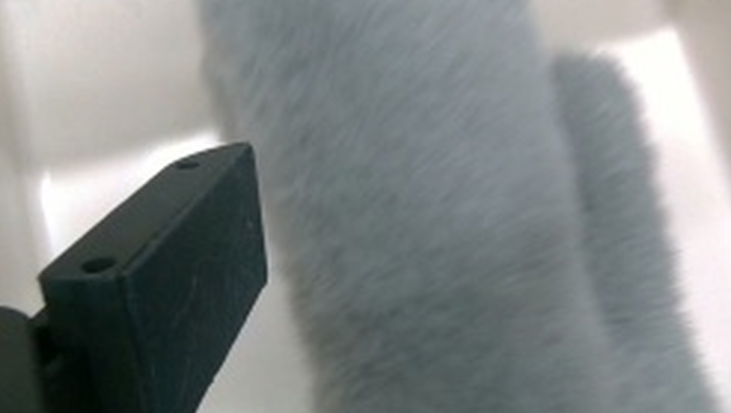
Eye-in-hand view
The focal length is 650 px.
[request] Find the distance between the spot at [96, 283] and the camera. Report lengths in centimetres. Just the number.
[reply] 7.4
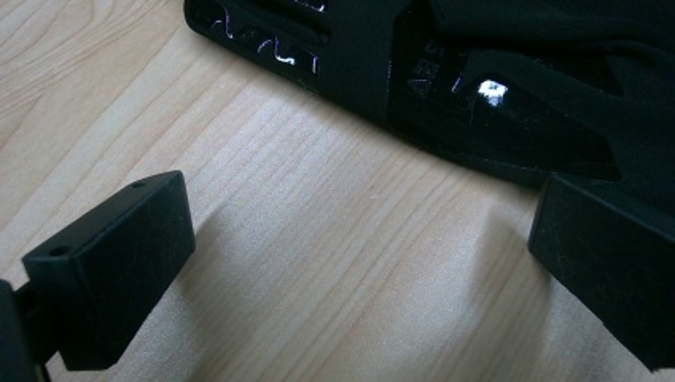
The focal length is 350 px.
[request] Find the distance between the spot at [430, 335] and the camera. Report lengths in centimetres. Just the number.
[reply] 8.8
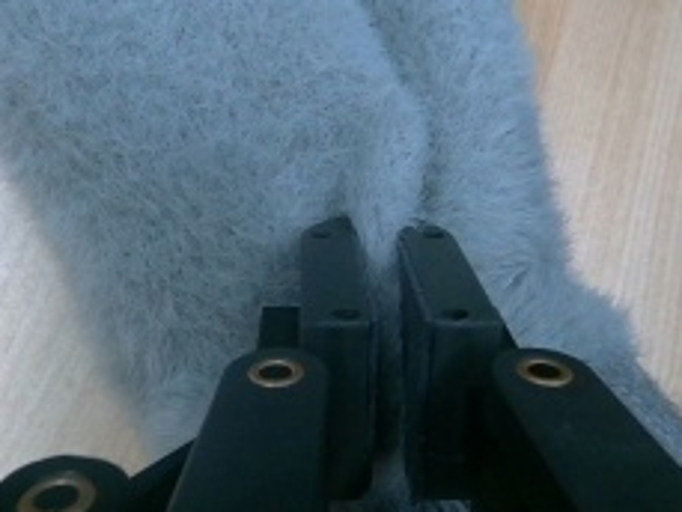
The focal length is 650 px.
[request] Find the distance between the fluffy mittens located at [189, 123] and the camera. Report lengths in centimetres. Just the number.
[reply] 14.5
